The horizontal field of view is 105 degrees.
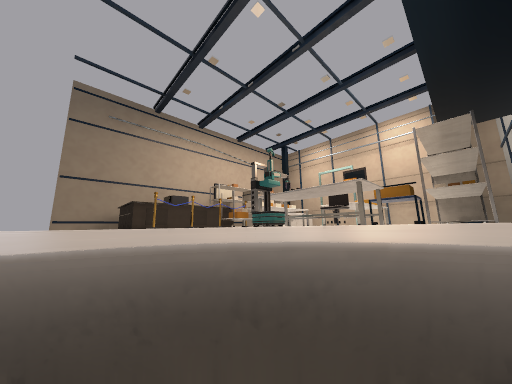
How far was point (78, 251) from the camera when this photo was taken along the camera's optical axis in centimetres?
47.8

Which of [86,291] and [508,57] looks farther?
[508,57]

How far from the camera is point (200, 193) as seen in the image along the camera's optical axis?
11539 millimetres

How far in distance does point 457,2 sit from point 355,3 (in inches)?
155.12

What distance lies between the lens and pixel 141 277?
0.694ft

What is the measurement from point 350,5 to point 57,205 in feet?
38.933

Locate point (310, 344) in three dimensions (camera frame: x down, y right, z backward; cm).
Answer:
(6.7, 2.4, -8.7)

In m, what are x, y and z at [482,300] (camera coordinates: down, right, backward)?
(0.073, 0.153, -0.133)

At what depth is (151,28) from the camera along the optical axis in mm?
6162

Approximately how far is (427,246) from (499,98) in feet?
24.093

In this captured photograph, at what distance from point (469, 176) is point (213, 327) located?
8470 millimetres

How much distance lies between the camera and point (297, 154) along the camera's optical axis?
16422 millimetres

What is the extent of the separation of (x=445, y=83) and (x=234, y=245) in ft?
19.745

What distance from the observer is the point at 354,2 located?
5540 millimetres

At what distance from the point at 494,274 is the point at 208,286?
11.21 inches

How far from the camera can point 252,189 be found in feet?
12.331

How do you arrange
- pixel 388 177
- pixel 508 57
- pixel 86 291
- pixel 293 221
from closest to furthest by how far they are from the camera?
pixel 86 291, pixel 508 57, pixel 388 177, pixel 293 221

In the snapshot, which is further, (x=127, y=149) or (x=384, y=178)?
(x=384, y=178)

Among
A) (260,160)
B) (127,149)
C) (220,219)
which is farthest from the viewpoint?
(260,160)

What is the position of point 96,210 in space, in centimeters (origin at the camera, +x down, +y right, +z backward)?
(76.9, -662.7, -816.8)

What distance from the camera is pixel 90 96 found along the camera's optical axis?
8.565 metres

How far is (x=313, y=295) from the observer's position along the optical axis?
148 millimetres

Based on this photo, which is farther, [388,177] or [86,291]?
[388,177]
